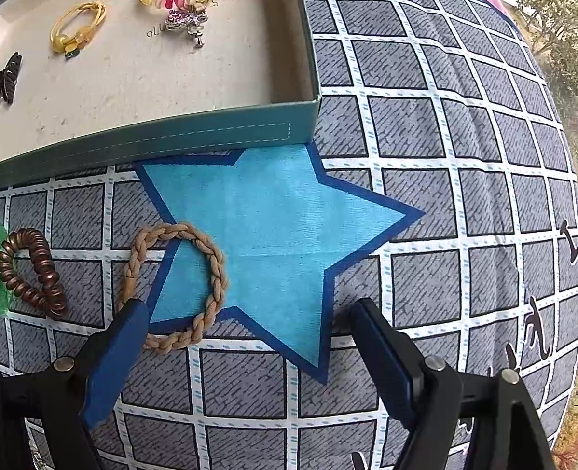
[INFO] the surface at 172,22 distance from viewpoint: 0.124 meters
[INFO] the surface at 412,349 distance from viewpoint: 0.083 meters
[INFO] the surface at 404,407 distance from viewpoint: 0.068 meters
